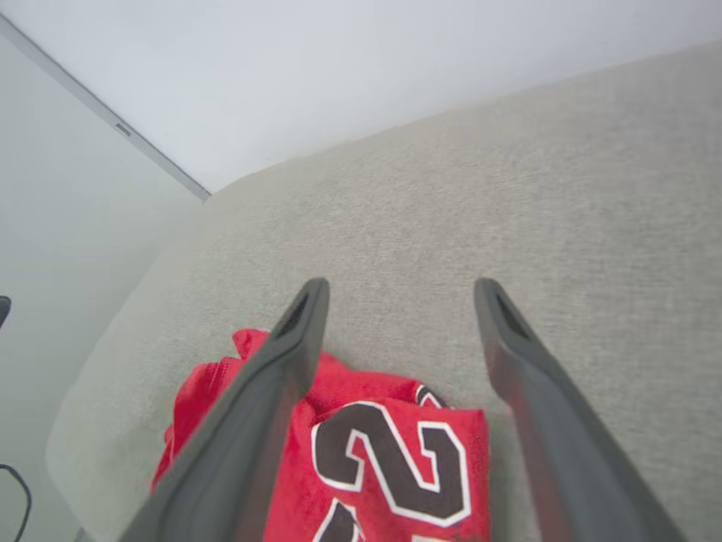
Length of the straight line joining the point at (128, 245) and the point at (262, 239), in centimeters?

70.8 centimeters

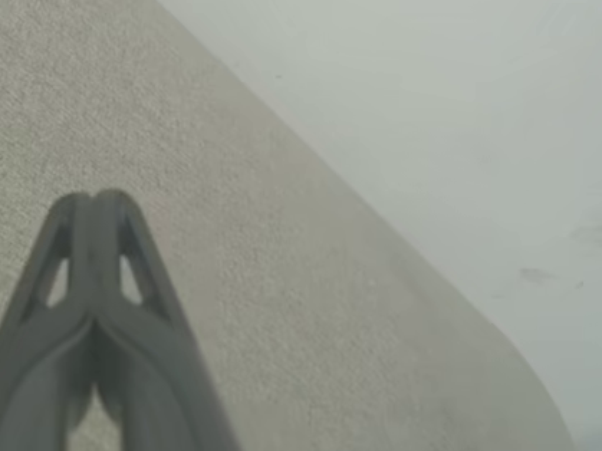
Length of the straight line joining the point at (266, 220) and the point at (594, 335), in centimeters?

76.3 centimeters

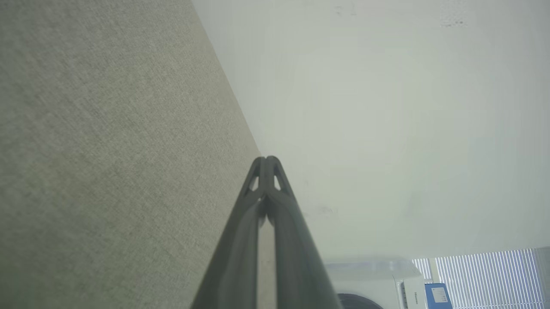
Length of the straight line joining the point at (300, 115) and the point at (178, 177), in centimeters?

48.1 centimeters

